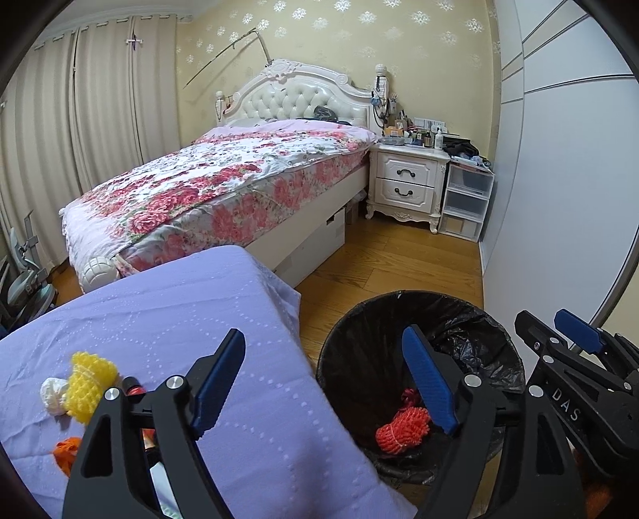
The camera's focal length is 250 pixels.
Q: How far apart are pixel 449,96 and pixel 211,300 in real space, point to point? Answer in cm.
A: I get 204.5 cm.
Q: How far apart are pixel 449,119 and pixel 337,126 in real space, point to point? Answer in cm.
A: I get 90.1 cm.
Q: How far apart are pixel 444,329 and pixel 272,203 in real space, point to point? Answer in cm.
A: I get 68.6 cm.
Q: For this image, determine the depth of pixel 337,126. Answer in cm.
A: Estimated at 143.4 cm.
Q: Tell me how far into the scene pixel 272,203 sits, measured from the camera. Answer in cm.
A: Close to 82.6 cm.
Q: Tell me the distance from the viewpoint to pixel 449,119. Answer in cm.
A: Somewhere near 144.8 cm.
